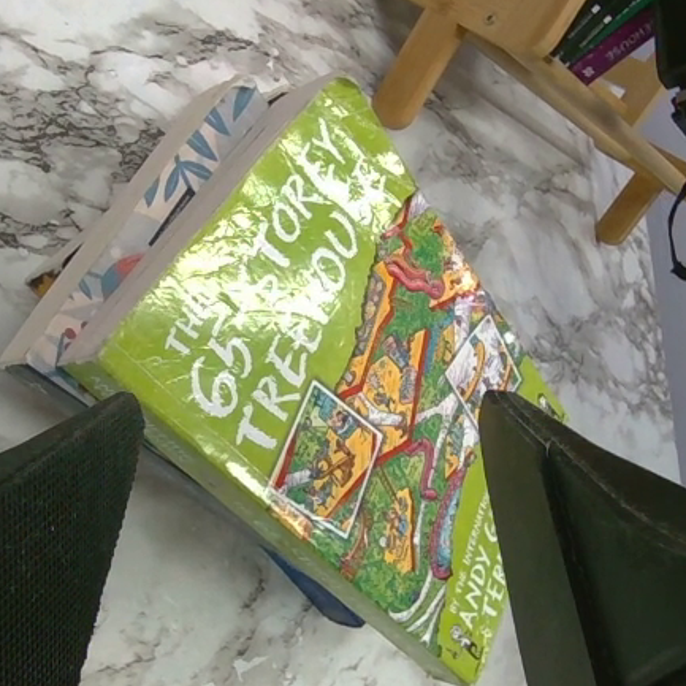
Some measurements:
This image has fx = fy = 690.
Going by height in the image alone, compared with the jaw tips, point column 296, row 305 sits higher.
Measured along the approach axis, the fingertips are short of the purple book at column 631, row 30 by 30.6 centimeters.
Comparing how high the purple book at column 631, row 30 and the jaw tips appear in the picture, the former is higher.
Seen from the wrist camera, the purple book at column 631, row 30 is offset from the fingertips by 18.0 centimeters to the right.
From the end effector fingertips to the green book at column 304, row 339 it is 7.2 centimeters.
